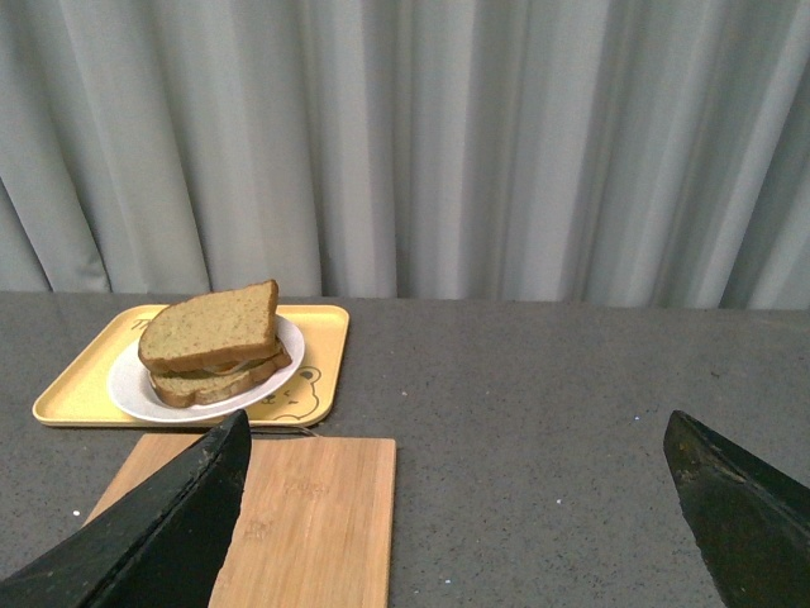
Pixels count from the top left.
To spot the sandwich near the beginning of an edge-to-edge sweep of the photo, should the sweep begin at the left or right edge?
=> Left
Suppose you stand behind the camera facing the same way. Which shoulder, right or left, is the sandwich farther from?
=> Right
